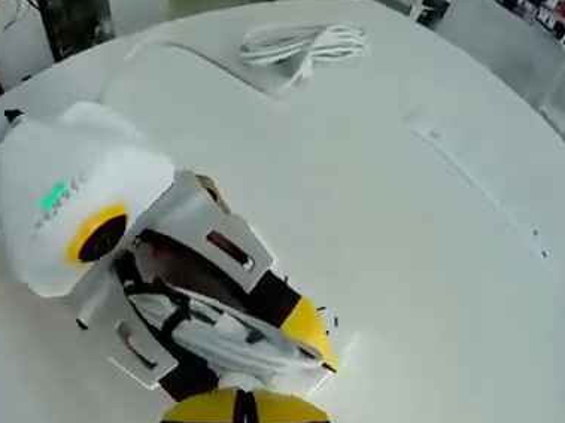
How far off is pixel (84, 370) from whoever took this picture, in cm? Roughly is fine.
It's 17 centimetres away.
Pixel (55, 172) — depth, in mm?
Its depth is about 72 millimetres.
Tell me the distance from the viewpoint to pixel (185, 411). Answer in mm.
Roughly 82 millimetres.
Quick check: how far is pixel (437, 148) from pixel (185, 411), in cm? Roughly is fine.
Straight line: 41 centimetres.
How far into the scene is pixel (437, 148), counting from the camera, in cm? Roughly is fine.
I'd say 38 centimetres.
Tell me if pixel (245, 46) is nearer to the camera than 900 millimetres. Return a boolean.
true
